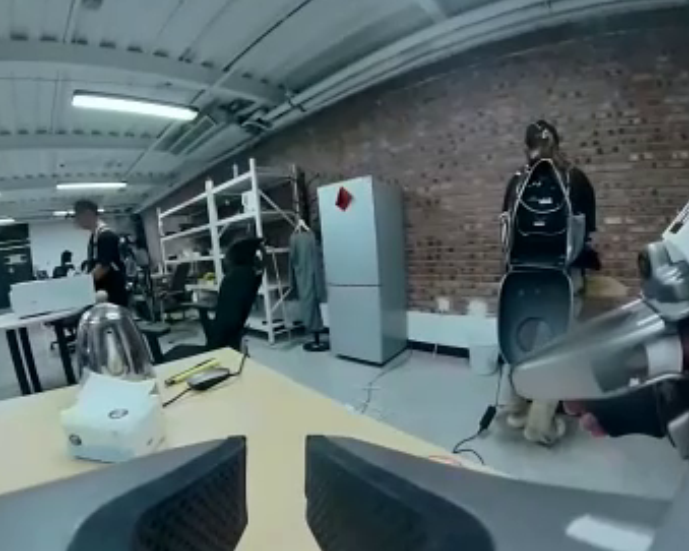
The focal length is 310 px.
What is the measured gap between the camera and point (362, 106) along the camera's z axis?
2.80 m

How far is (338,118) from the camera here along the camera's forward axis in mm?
2980

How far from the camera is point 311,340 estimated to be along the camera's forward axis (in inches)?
126.27

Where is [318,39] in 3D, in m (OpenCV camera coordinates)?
(-0.135, -2.071, 2.353)

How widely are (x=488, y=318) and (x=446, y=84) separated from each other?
1.91 m

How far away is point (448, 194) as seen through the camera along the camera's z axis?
251.7cm

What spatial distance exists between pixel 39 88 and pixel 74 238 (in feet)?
9.15

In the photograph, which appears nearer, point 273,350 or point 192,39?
point 192,39

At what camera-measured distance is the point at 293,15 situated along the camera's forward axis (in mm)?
1957

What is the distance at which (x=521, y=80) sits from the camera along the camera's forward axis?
203.6 centimetres

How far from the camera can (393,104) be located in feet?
8.66

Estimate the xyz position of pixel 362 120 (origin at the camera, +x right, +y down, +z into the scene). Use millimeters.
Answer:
(215, -1470, 2828)

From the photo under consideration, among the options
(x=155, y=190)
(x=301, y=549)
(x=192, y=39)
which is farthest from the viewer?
(x=155, y=190)

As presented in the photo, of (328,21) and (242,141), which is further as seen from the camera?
(242,141)

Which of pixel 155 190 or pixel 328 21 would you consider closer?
pixel 328 21

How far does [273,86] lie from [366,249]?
7.042ft

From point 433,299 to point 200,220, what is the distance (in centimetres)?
358.4

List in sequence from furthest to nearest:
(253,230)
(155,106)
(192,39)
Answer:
(253,230) → (155,106) → (192,39)

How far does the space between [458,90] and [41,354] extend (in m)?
5.13

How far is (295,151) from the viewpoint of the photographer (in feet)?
10.96

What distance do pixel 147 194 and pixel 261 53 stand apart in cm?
349.9

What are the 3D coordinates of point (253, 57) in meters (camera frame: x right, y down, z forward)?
(-0.743, -2.027, 2.424)

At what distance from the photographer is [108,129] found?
2.91 m
